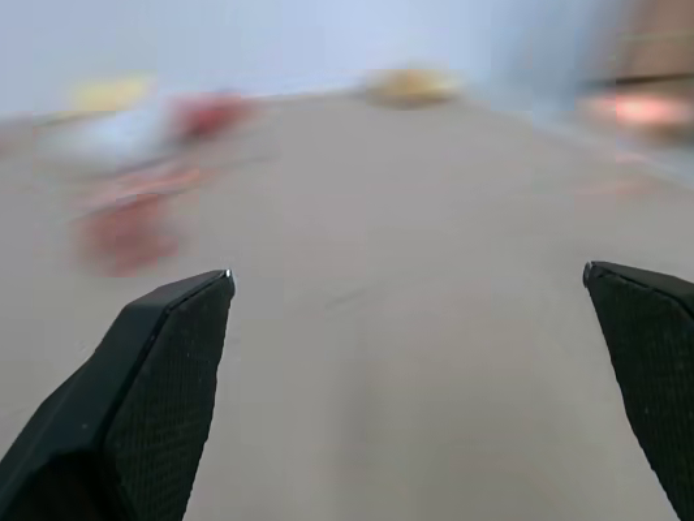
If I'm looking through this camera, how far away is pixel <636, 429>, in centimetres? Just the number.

8.2

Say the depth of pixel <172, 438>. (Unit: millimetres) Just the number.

72

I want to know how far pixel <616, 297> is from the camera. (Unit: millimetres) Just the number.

89

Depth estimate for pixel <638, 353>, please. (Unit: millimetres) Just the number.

82

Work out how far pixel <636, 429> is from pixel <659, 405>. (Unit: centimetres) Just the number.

0.9

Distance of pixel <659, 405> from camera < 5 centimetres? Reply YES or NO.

NO

